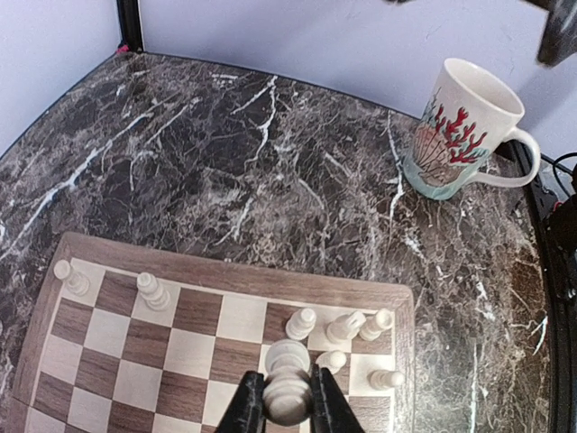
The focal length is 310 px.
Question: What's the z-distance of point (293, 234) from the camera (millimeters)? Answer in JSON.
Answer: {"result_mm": 277}

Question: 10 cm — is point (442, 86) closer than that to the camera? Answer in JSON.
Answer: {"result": false}

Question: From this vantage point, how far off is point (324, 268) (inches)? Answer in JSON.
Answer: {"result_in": 10.3}

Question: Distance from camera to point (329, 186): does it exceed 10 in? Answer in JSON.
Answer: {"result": true}

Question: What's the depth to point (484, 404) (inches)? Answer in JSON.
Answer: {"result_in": 7.8}

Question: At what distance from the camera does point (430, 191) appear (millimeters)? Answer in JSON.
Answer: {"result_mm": 316}

